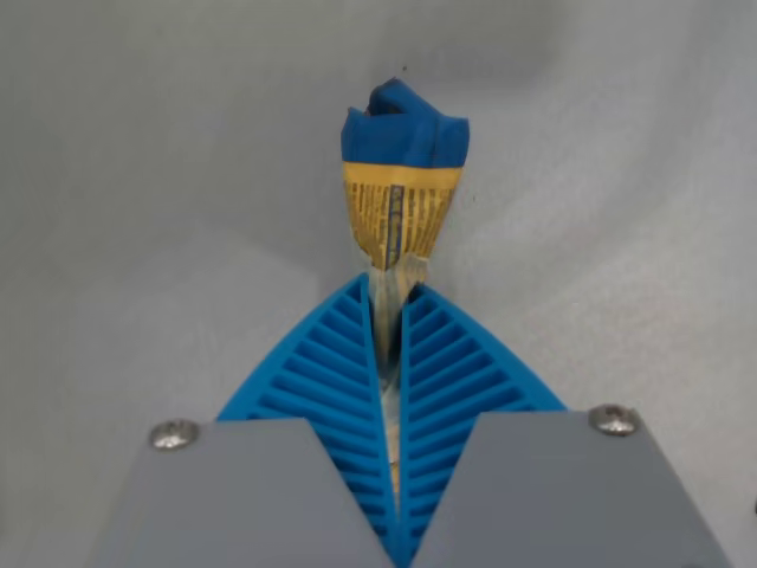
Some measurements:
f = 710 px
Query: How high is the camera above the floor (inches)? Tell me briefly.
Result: It's 8.2 in up.
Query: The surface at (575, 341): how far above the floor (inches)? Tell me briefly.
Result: It's 0.0 in up.
